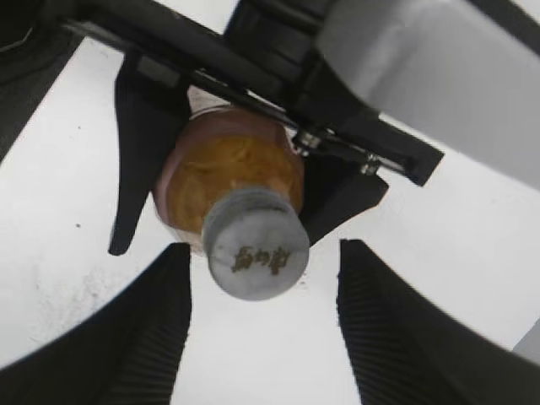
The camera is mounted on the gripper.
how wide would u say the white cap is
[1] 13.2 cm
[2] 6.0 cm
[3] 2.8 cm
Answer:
3
